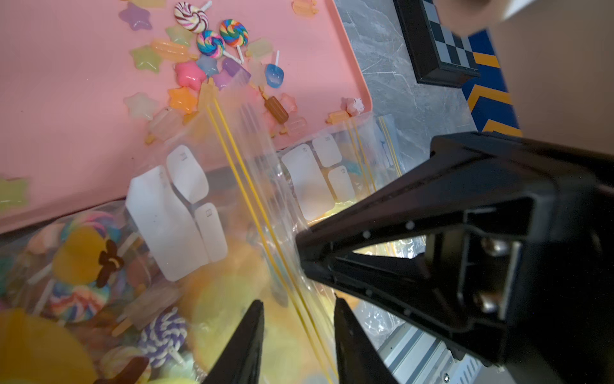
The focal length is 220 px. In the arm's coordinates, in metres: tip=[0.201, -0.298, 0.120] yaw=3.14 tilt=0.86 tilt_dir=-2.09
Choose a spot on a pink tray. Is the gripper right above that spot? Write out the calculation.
Pink tray: pixel (71, 141)
Going straight down, the gripper lands at: (240, 281)
Offset right in the picture ≈ -0.121 m
Offset up in the picture ≈ 0.092 m
Picture right, in the arm's axes = (cos(yaw), sin(yaw)) = (cos(3.14), sin(3.14)) = (-1.000, 0.002)
Picture up, in the arm's axes = (-sin(yaw), cos(yaw)) = (-0.002, -1.000)
Move = offset right × picture right + offset up × picture up = -0.121 × (-1.000, 0.002) + 0.092 × (-0.002, -1.000) = (0.121, -0.092) m
New position = tip + move = (0.201, -0.298) + (0.121, -0.092) = (0.322, -0.390) m
Distance to move = √(0.121² + (-0.092)²) = 0.152 m
Lined up (within 0.02 m)? 0.152 ≥ 0.02, so no
